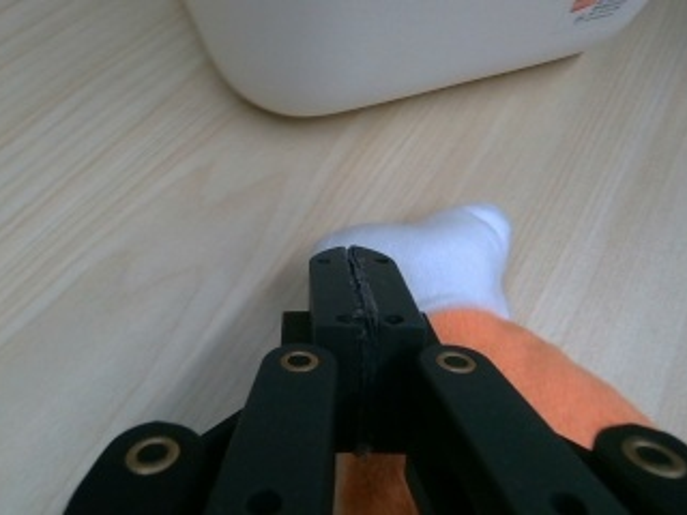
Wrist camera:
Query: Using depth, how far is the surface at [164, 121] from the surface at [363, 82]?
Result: 7.0 cm.
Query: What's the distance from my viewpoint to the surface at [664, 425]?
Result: 13.6 cm.
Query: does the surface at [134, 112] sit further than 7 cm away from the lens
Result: Yes.
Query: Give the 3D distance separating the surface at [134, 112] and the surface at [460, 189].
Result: 11.7 cm.
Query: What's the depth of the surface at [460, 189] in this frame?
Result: 16.2 cm.
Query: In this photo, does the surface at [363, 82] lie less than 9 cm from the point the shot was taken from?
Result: No.
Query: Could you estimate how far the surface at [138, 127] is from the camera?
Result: 15.6 cm.
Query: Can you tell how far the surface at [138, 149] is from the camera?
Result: 15.2 cm.
